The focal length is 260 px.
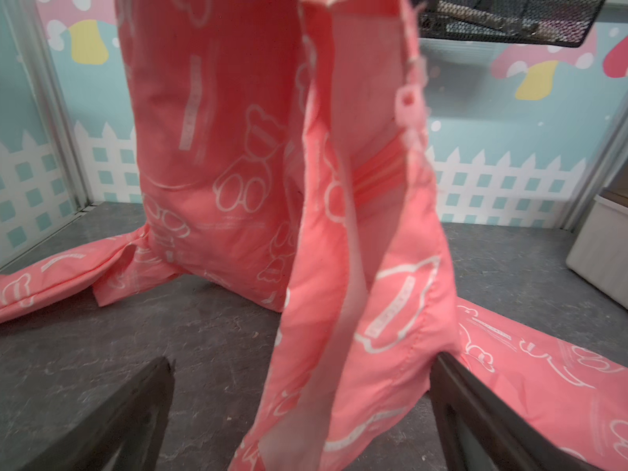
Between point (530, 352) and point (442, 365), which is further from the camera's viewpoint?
point (530, 352)

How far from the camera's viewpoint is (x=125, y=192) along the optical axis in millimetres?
599

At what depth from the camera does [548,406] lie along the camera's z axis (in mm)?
287

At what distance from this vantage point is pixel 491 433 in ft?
0.23

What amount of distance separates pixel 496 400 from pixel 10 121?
2.441 feet

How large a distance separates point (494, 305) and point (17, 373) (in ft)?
2.01

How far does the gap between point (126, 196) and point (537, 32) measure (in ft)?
2.72

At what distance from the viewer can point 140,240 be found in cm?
29.4

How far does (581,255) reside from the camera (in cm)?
50.5

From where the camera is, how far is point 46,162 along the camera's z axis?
513 millimetres

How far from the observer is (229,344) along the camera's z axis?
0.31m

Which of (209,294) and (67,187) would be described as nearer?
(209,294)

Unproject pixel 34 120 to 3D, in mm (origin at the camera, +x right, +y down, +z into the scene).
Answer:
(-557, -213, 484)

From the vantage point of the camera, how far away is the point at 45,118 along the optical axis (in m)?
0.50

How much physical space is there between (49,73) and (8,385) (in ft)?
1.80

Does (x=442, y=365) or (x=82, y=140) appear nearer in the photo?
(x=442, y=365)

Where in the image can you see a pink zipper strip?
(379, 173)

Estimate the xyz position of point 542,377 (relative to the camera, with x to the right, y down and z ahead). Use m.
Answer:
(0.251, 0.147, 0.312)
